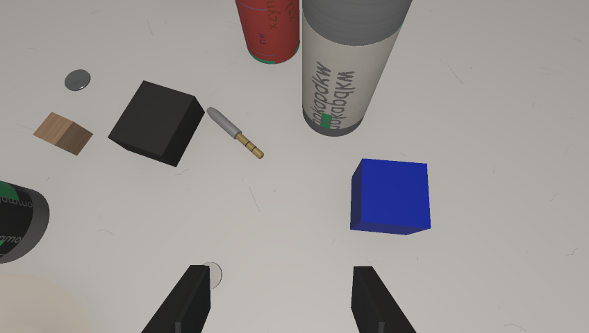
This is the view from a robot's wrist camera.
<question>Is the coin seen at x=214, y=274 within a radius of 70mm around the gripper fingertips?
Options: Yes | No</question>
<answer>No</answer>
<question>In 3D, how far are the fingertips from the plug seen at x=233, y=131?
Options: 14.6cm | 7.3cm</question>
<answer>14.6cm</answer>
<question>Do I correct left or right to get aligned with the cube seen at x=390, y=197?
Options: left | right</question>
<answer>right</answer>
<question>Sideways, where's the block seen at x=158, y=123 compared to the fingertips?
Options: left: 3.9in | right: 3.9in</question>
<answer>left: 3.9in</answer>
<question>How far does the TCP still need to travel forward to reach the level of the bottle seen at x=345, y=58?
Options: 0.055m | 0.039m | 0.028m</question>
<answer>0.039m</answer>
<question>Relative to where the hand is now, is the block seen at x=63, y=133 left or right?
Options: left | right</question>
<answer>left</answer>
